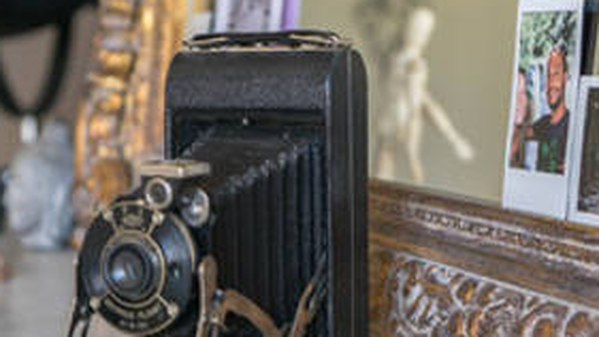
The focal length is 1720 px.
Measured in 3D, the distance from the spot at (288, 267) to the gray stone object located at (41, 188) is 61.9 centimetres.
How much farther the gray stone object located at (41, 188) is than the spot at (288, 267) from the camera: 57.9 centimetres.
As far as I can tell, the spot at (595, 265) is 92.9 centimetres from the camera.
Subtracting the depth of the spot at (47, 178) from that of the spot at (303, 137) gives -56.8 centimetres.
